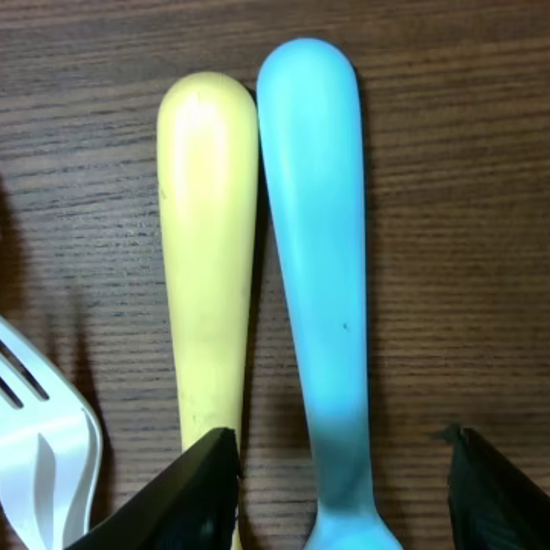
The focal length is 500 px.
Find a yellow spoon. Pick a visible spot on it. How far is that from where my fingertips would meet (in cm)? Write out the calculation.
Where the fingertips would meet: pixel (342, 452), depth ≈ 9.5 cm
Yellow spoon: pixel (205, 121), depth ≈ 10.7 cm
Forward = object depth - fingertip depth = 10.7 - 9.5 = 1.2 cm
Right of the fingertips ≈ -3.0 cm
Down from the fingertips ≈ -6.7 cm
Total distance = sqrt(forward^2 + right^2 + down^2) = sqrt(1.2^2 + (-3.0)^2 + (-6.7)^2) = 7.4 cm
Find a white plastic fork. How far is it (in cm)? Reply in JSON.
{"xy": [38, 436], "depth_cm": 11.2}
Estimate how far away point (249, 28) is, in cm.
11.4
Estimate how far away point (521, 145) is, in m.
0.12
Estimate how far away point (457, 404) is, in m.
0.12
